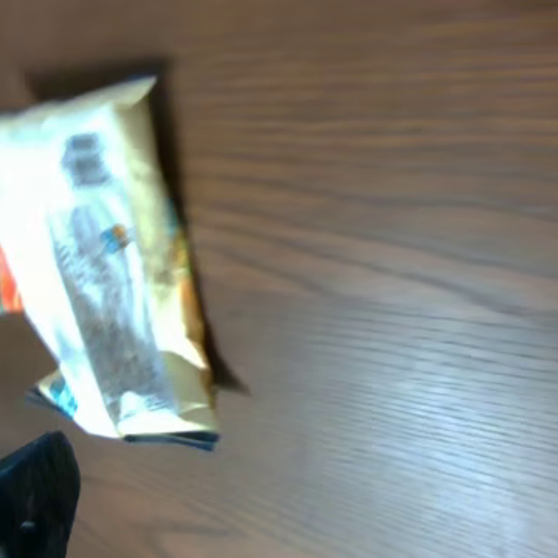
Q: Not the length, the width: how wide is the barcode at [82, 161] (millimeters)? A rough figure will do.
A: 19 millimetres
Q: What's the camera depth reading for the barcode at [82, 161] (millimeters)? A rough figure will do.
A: It's about 250 millimetres away.
